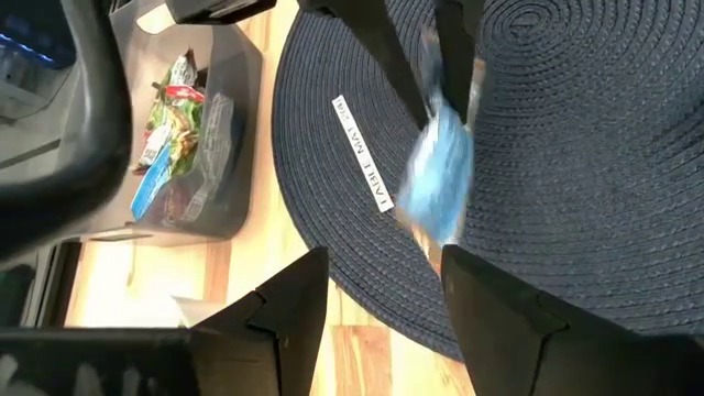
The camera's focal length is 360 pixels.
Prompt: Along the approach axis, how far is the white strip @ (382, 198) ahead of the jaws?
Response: 4.7 in

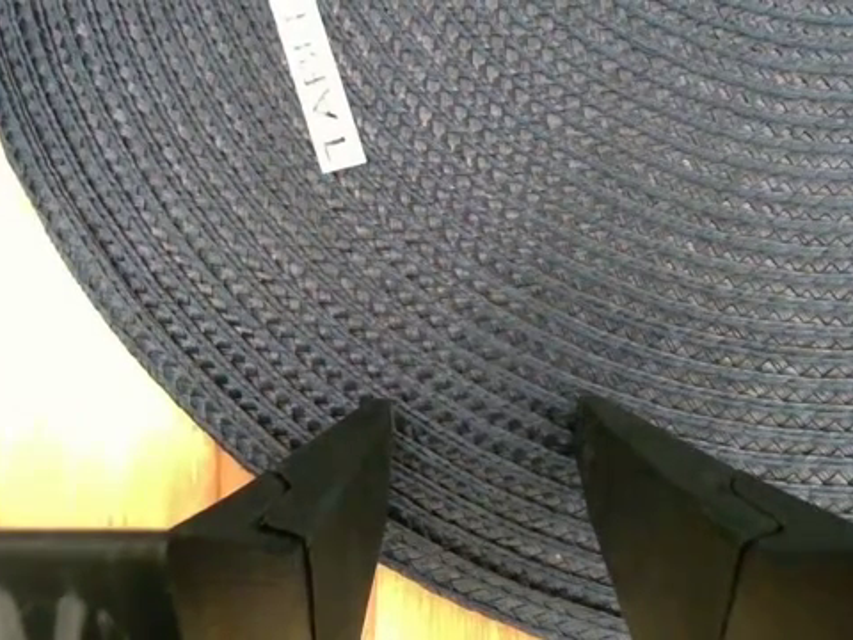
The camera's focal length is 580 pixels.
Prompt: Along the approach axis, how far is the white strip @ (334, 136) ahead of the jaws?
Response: 1.2 in

